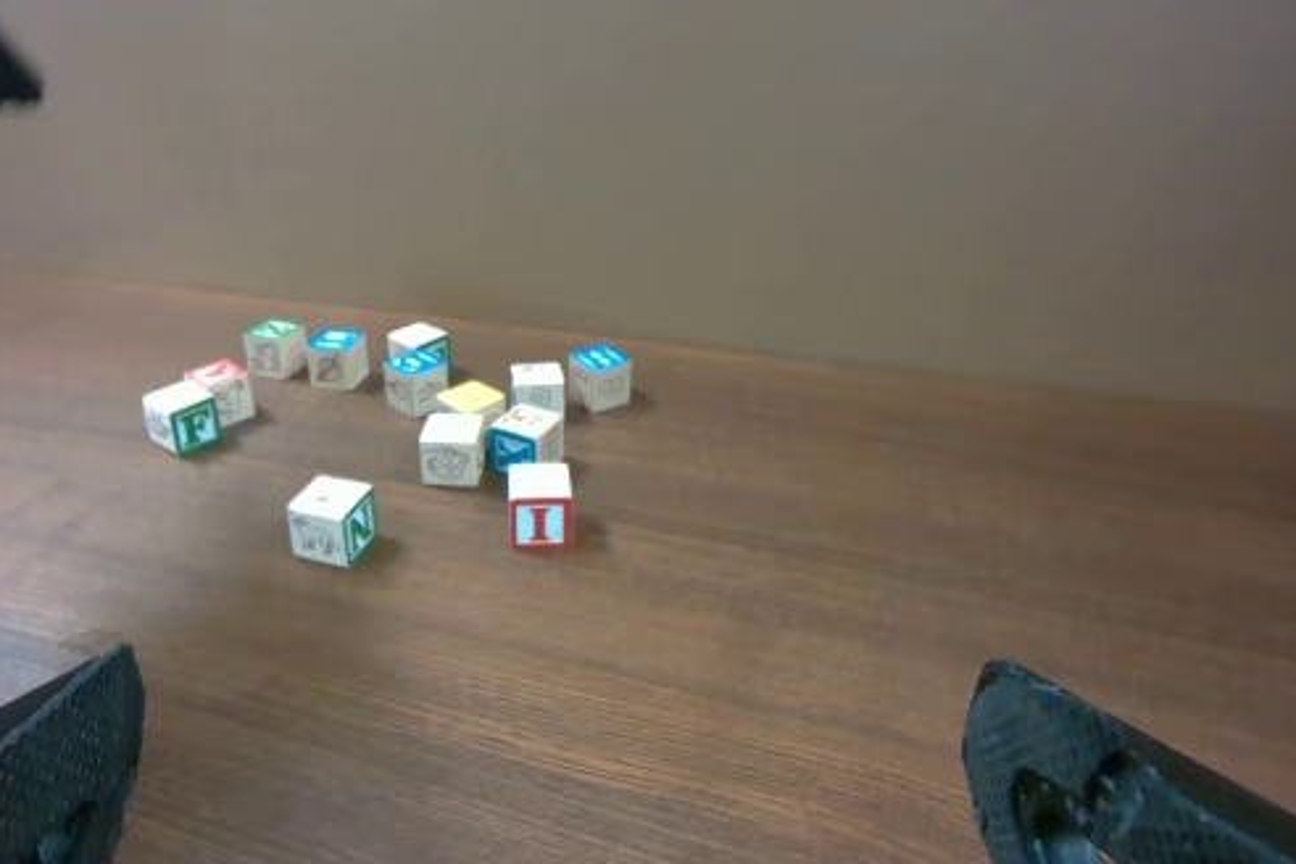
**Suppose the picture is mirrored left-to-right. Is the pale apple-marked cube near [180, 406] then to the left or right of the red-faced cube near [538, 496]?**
Right

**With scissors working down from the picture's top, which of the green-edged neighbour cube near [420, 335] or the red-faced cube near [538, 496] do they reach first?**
The green-edged neighbour cube

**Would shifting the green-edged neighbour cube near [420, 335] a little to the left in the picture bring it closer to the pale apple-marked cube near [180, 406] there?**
Yes

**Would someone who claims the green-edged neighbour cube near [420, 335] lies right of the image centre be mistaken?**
Yes

